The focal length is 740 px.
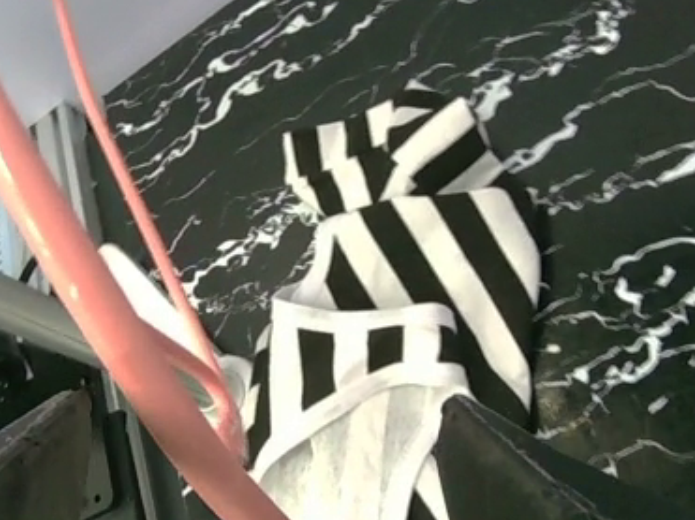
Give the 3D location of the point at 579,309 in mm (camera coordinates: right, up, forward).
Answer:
(127, -28, 419)

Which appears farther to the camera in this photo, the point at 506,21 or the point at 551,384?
the point at 506,21

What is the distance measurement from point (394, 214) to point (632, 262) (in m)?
0.131

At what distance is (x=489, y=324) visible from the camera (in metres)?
0.411

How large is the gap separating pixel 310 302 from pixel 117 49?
1.254 ft

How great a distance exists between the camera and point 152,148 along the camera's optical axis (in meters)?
0.625

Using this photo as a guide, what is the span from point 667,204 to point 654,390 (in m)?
0.104

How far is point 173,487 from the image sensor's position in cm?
49.2

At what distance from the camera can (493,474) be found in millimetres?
111

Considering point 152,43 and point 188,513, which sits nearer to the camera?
point 188,513

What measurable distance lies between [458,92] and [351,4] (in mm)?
134

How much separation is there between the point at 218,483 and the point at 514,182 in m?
0.346

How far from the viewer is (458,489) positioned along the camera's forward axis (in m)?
0.133

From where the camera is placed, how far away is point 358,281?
1.383 feet

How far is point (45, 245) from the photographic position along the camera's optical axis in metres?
0.132

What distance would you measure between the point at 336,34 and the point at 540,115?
184 millimetres

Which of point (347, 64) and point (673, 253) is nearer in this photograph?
point (673, 253)

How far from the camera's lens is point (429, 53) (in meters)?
0.533

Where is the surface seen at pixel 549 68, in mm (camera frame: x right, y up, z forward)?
(126, 120, 486)

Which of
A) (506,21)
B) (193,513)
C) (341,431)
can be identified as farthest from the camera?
(506,21)

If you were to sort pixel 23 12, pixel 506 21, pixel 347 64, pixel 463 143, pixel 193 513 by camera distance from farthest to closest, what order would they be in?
pixel 23 12
pixel 347 64
pixel 506 21
pixel 193 513
pixel 463 143

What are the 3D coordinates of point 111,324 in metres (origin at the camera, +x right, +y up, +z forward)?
(-0.044, -0.012, 0.133)

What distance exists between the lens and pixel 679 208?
41.8cm
